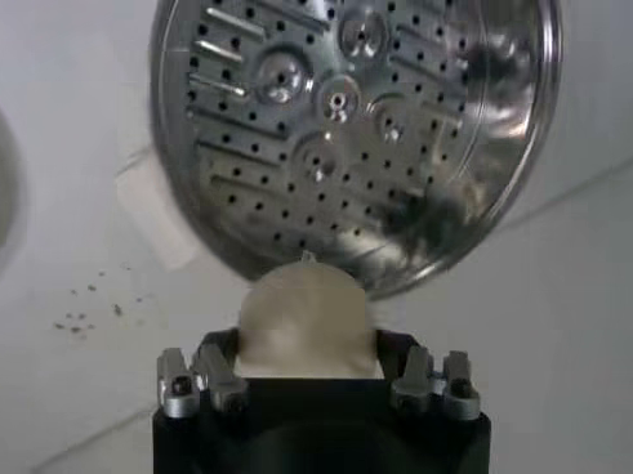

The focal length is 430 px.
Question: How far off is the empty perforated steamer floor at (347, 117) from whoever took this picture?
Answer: 363mm

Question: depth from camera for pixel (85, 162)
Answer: 441mm

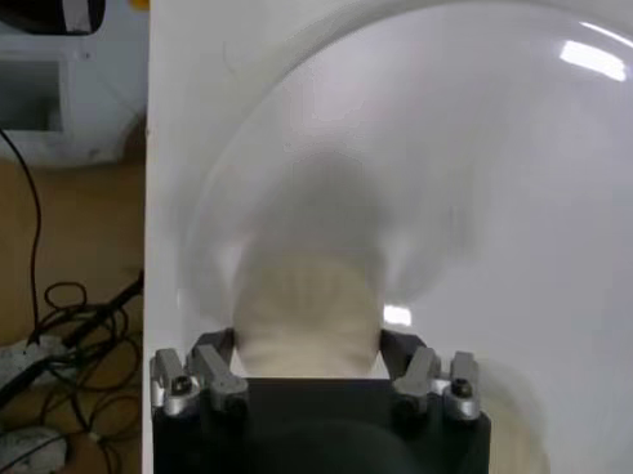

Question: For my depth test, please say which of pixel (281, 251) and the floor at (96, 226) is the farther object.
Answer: the floor at (96, 226)

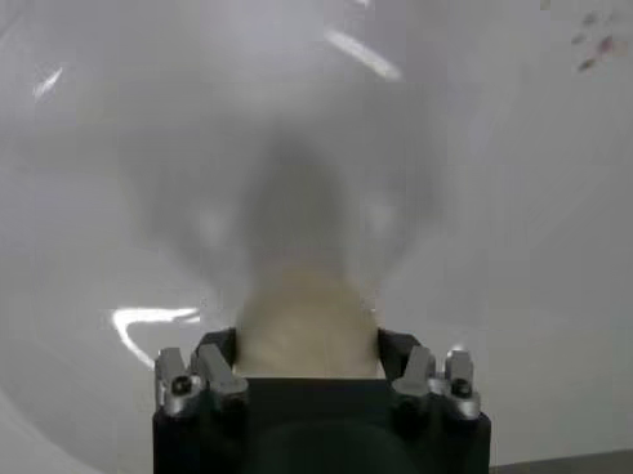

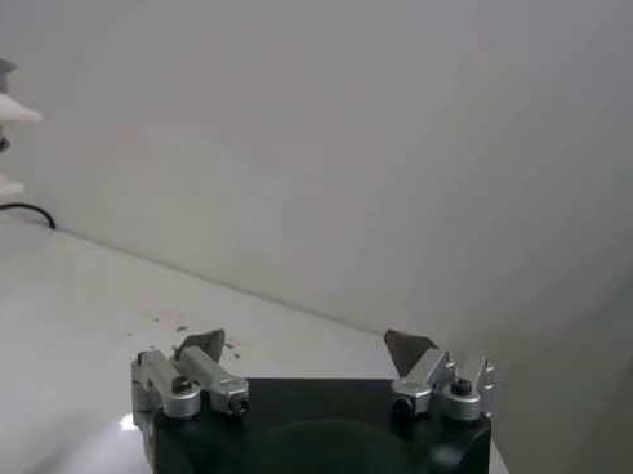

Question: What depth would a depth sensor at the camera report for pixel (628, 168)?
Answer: 529mm

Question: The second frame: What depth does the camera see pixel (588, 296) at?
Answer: 258mm

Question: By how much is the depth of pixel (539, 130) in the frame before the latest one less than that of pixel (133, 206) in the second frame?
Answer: 698mm

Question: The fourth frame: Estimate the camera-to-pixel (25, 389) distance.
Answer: 300mm

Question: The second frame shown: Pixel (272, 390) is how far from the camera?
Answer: 157mm

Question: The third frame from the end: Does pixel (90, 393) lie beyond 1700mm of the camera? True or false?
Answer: false

